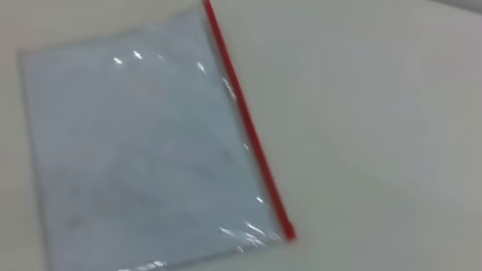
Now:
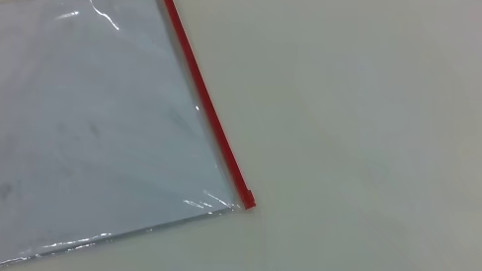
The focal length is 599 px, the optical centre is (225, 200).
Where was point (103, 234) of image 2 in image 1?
[157, 263]
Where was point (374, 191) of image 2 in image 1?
[409, 227]
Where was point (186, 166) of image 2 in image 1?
[234, 201]
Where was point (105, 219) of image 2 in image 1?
[161, 249]
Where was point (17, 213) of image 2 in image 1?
[84, 243]
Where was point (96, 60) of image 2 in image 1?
[154, 100]
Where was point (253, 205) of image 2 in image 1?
[294, 236]
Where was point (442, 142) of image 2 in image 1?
[477, 180]
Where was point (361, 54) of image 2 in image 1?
[400, 92]
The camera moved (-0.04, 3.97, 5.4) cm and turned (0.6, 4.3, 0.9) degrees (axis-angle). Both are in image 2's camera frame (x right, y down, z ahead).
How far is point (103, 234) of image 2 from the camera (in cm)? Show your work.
Same point in image 1: (157, 263)
Lens distortion: small
Corrected for the turn = (157, 263) rotated by (-0.6, -4.3, -0.9) degrees = (112, 272)
Shift in y = 272 - 234 = 38 px
Pixels from centre = 272 - 200 = 72 px
Depth = (focal length * move down - pixels from centre * move ahead) / shift = (599 * 3.97 - 72 * 5.4) / 38 = (2378.03 - 388.8) / 38 = 1989.23 / 38 = 52.3 cm
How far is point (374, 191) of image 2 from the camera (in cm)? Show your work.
Same point in image 1: (409, 227)
Lens distortion: small
Corrected for the turn = (409, 227) rotated by (-0.6, -4.3, -0.9) degrees = (361, 230)
Shift in y = 230 - 191 = 39 px
Pixels from centre = 230 - 200 = 30 px
Depth = (focal length * move down - pixels from centre * move ahead) / shift = (599 * 3.97 - 30 * 5.4) / 39 = (2378.03 - 162) / 39 = 2216.03 / 39 = 56.8 cm
